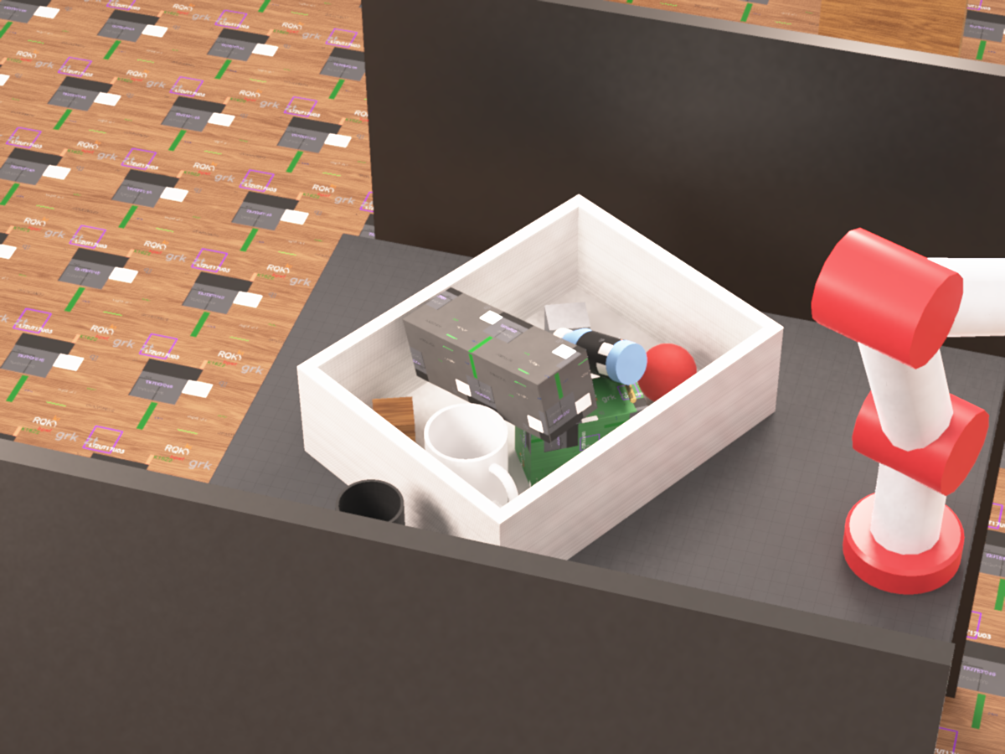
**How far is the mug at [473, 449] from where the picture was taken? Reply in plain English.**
Measured from the camera, the mug at [473, 449] is 2.43 m away.

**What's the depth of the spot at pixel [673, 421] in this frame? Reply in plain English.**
The photo places the spot at pixel [673, 421] at a depth of 2.38 m.

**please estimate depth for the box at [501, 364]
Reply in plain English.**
The box at [501, 364] lies at roughly 2.34 m from the camera.

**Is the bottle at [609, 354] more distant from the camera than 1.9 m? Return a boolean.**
true

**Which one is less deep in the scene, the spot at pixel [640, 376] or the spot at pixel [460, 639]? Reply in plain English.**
Weighing the spot at pixel [640, 376] against the spot at pixel [460, 639] for camera distance, the nearer is the spot at pixel [460, 639].

